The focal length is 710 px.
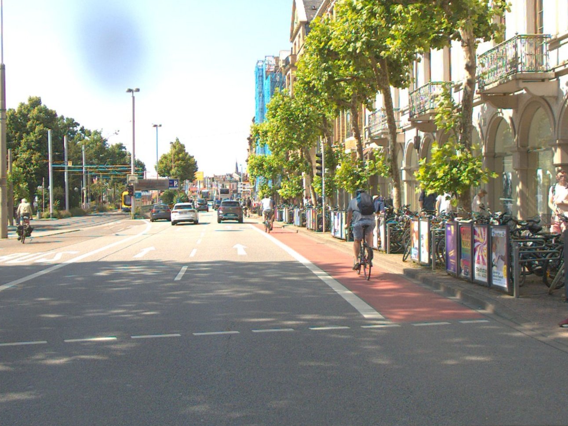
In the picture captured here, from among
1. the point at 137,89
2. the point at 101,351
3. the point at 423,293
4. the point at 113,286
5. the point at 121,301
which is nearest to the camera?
the point at 101,351

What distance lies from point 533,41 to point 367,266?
31.1 ft

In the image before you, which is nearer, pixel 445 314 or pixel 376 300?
pixel 445 314

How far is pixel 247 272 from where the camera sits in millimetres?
14519

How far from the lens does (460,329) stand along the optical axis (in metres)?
8.62

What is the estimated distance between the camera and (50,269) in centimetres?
1636

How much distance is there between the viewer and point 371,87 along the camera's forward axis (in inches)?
1048

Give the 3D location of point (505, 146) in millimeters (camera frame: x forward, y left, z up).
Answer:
(25947, -7925, 2299)

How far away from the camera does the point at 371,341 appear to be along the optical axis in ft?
25.2

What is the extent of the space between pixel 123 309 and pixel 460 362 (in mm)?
4907

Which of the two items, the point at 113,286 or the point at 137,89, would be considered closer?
the point at 113,286

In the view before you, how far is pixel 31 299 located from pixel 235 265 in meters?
5.92

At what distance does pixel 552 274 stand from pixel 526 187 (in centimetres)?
1123

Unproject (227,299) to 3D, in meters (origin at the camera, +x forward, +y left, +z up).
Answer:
(10.72, 0.85, -1.25)

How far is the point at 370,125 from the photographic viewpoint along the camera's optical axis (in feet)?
118

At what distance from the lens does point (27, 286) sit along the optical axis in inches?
502

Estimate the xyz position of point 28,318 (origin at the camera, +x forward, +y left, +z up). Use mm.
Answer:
(9013, 3296, -1301)

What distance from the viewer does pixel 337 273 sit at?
47.8 ft

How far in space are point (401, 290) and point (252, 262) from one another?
5.77 m

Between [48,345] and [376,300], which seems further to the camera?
[376,300]

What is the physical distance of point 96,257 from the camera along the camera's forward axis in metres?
19.5

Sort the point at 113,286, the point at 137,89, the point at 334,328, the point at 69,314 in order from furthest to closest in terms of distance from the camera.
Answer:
the point at 137,89 → the point at 113,286 → the point at 69,314 → the point at 334,328

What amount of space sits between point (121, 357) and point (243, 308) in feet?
10.6
